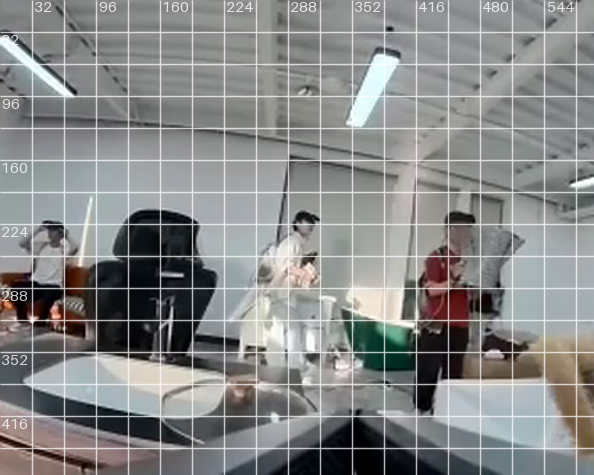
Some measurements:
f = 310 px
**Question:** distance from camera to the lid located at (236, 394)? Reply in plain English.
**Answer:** Maybe 0.57 m.

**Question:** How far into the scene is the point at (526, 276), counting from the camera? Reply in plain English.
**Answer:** It's about 3.93 m away.

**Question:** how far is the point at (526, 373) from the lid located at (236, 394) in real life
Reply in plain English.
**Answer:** approx 2.83 m

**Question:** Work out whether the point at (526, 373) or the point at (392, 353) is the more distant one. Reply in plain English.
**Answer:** The point at (392, 353) is further.

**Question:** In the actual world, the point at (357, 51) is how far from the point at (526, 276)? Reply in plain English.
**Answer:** About 3.96 m, straight-line.

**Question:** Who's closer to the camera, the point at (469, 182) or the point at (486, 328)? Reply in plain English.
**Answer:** Should be the point at (486, 328).

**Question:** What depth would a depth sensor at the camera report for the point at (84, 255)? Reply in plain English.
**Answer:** I'd estimate 3.75 m.

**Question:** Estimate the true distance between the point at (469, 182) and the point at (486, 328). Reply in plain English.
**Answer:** They're about 2.14 m apart.

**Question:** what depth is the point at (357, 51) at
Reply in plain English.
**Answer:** 2.40 m or so.

